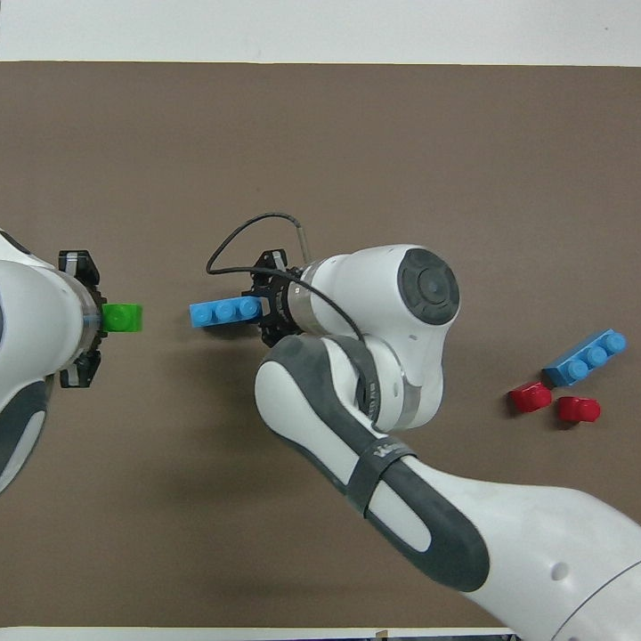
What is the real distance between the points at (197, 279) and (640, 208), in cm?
64.7
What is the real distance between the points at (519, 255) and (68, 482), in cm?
71.0
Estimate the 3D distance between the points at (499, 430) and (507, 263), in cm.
23.6
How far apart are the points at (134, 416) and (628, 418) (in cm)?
68.3
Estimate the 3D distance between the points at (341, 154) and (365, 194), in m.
0.069
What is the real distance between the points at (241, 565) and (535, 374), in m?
0.481
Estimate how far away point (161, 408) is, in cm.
84.7
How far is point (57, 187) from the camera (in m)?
0.882
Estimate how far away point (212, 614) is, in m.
0.812
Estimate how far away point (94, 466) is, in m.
0.837
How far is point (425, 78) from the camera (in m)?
0.894
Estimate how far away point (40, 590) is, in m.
0.814
